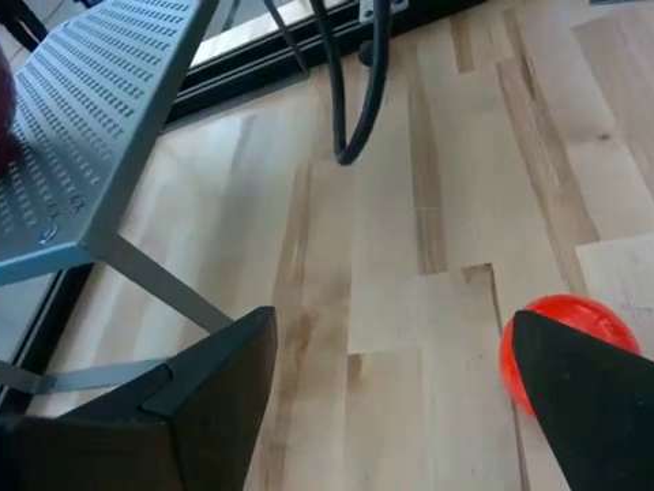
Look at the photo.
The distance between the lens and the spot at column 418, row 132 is 333 millimeters.
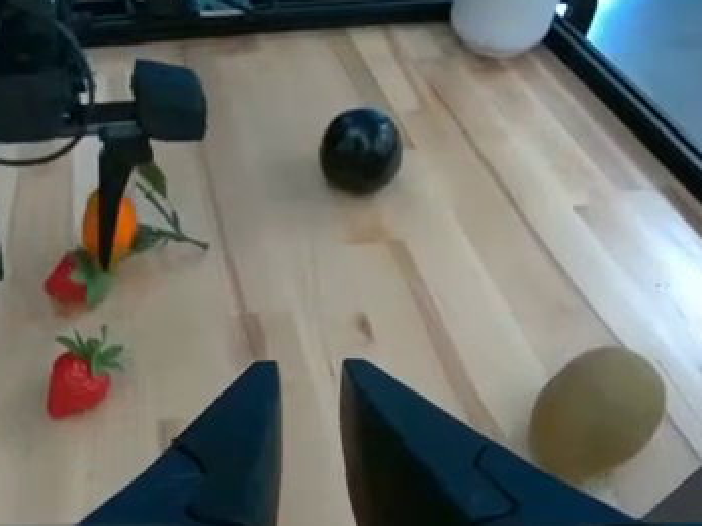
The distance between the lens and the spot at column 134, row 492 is 62 millimeters.
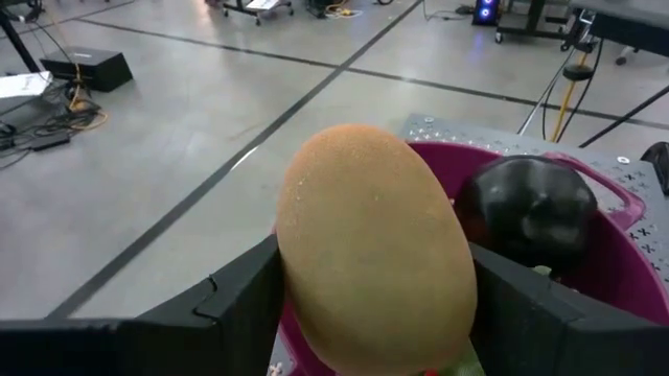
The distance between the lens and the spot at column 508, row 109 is 2270 millimeters.
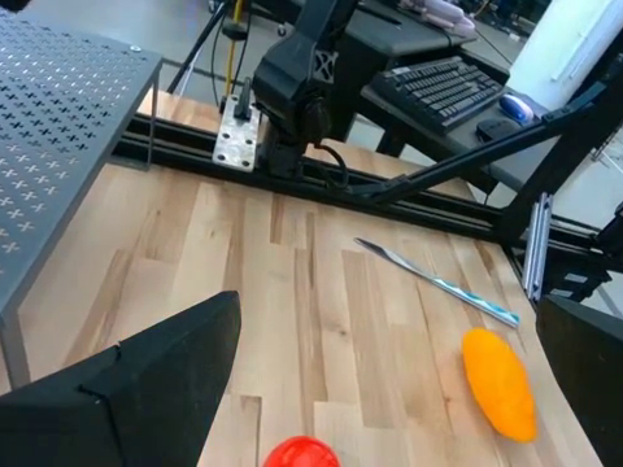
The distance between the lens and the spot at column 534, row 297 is 556 millimeters.
